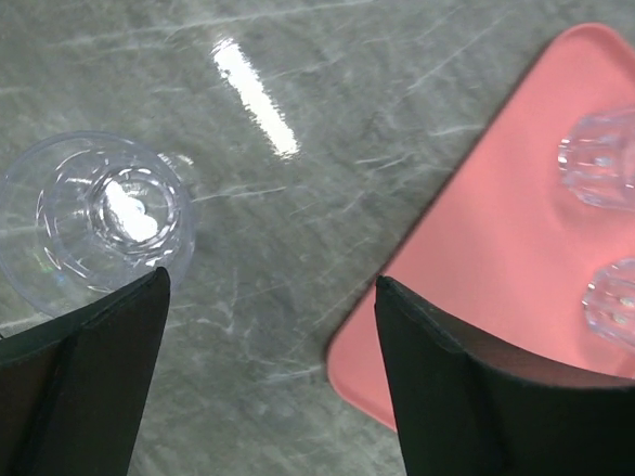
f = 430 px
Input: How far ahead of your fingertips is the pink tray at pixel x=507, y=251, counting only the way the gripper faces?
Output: The pink tray at pixel x=507, y=251 is 10.4 centimeters ahead.
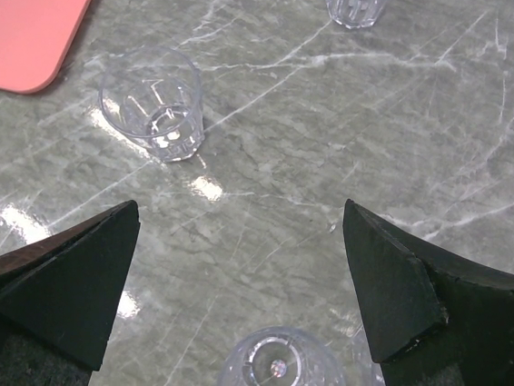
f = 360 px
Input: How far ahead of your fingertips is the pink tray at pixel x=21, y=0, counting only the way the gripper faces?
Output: The pink tray at pixel x=21, y=0 is 34.2 centimeters ahead.
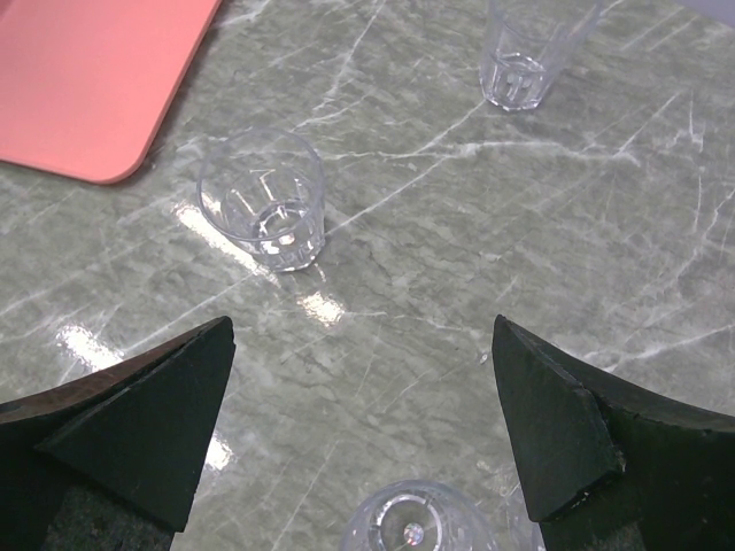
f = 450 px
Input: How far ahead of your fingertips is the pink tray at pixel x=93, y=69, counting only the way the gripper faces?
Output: The pink tray at pixel x=93, y=69 is 34.7 centimeters ahead.
